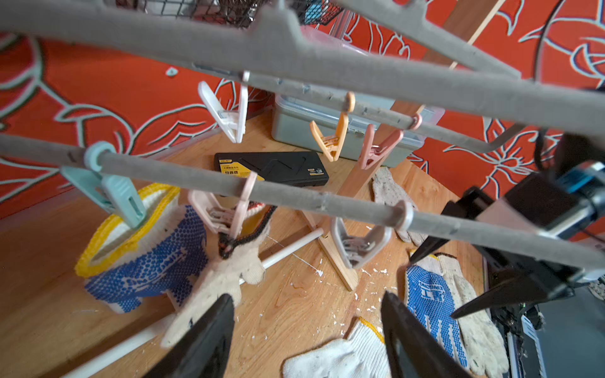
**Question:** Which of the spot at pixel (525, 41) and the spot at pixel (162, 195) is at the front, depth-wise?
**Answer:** The spot at pixel (162, 195) is closer to the camera.

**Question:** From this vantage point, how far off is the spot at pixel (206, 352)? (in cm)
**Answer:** Looks like 7.1 cm.

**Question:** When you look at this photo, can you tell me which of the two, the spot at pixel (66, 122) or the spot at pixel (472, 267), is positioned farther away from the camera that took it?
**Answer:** My answer is the spot at pixel (472, 267).

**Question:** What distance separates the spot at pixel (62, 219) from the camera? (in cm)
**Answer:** Looks like 29.6 cm.

